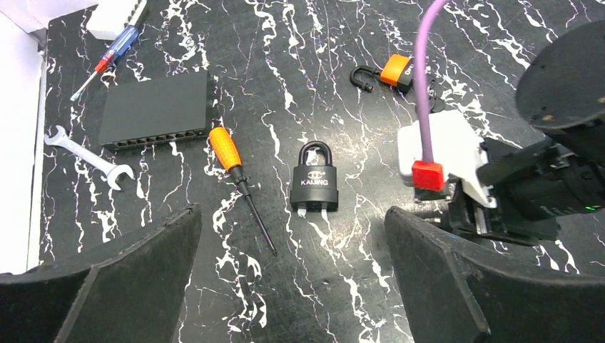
Would the orange-and-black lock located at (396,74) be on the left or right hand side of a person facing the camera head-on? left
Moving the orange-and-black lock away from the photo's centre by pulling: which side is the puller on, right or left? right
